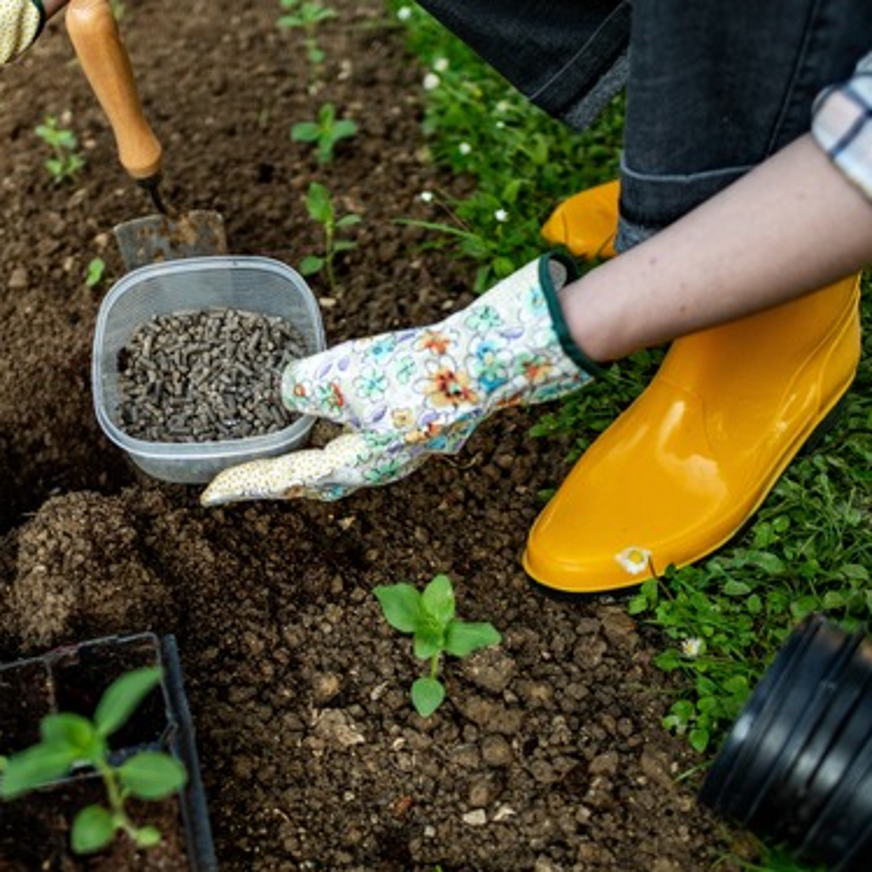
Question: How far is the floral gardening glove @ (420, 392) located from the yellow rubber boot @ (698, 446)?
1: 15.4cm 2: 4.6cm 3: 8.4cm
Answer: 1

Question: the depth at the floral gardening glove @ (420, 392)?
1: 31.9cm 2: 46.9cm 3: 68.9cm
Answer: 3

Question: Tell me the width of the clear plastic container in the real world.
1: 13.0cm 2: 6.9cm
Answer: 1

